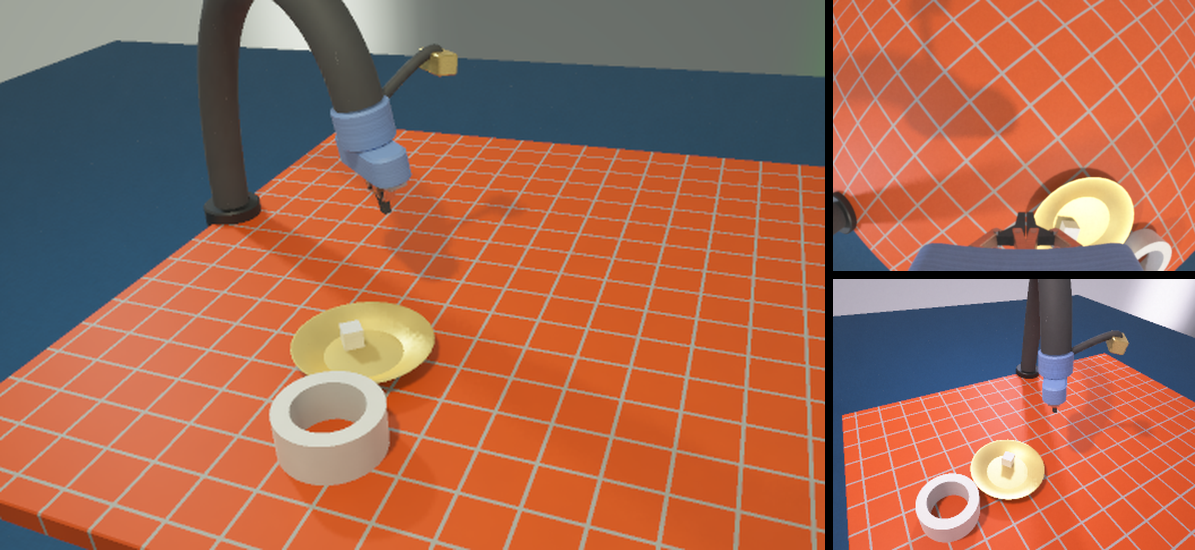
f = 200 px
Input: Please report the distance between the lens and the spot at (1096, 83). Give it in inches. Roughly is fine.
Output: 11 in
Input: How far from the camera would you say the spot at (908, 205) is (inches)? Roughly is fine.
Output: 12 in
Input: Say how far the plate seen at (1089, 210) is from the spot at (863, 157). Give it in inches. Roughly is fine.
Output: 15 in
Input: Distance of the plate seen at (1089, 210) from the lens (inches)? Roughly is fine.
Output: 11 in
Input: In this photo, does the spot at (884, 190) lie less than 5 in from the point the shot was taken from? Write 1 for yes and 0 for no.
Output: 0
Input: I'd like to know the distance between the spot at (1096, 83) and the block seen at (1070, 228). Give it in inches. Roughly is fine.
Output: 8 in
Input: is the spot at (863, 157) closer than 5.4 in to the camera
Write 1 for yes and 0 for no.
Output: 0
Input: is the spot at (992, 26) closer than 20 in to the camera
Write 1 for yes and 0 for no.
Output: 1
